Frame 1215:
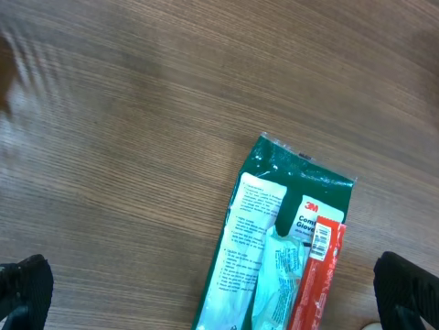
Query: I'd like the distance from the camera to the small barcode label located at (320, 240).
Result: about 0.277 m
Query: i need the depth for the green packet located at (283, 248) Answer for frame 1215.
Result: about 0.276 m
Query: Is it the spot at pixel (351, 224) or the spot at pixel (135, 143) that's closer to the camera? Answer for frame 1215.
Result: the spot at pixel (135, 143)
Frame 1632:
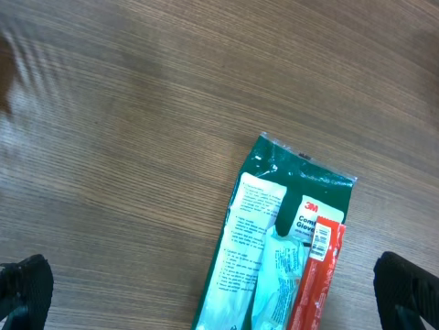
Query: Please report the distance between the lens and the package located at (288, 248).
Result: about 0.289 m
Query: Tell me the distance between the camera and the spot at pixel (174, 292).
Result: about 0.287 m
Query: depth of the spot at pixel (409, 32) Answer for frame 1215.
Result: about 0.391 m
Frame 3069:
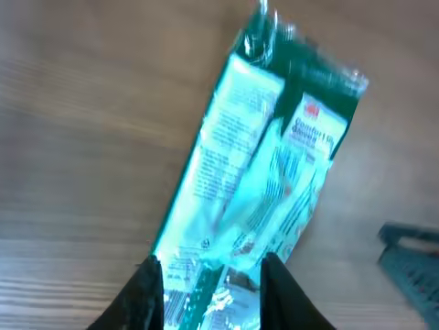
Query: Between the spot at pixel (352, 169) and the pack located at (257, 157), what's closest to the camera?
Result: the pack located at (257, 157)
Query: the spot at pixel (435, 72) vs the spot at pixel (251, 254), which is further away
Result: the spot at pixel (435, 72)
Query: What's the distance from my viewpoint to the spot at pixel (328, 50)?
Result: about 0.275 m
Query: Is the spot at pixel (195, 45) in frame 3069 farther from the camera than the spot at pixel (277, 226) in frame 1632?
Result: no
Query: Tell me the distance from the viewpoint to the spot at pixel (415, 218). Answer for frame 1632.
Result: about 0.373 m
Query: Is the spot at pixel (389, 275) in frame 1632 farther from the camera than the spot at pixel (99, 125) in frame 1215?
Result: no
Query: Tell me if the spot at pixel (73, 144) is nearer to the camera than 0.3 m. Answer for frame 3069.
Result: yes
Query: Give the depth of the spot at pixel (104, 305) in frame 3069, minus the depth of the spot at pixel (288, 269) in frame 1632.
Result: -0.042 m
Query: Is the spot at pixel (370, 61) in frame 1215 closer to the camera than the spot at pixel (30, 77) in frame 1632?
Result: no
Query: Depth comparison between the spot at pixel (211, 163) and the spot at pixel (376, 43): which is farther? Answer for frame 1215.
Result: the spot at pixel (376, 43)
